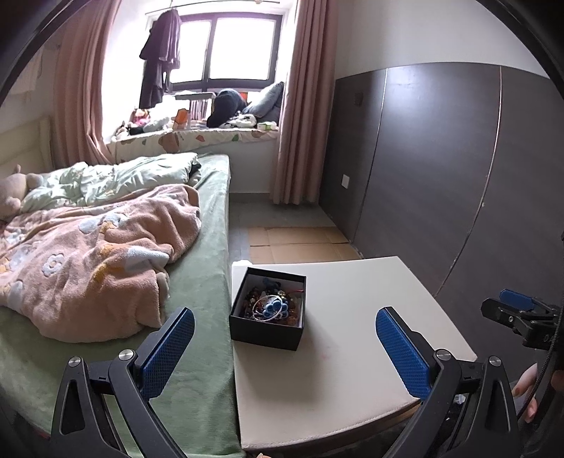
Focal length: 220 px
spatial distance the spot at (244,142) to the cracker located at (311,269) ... No cracker in this image
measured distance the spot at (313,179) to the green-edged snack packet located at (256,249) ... Green-edged snack packet not visible
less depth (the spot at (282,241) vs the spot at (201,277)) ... The spot at (201,277)
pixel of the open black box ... (267,310)
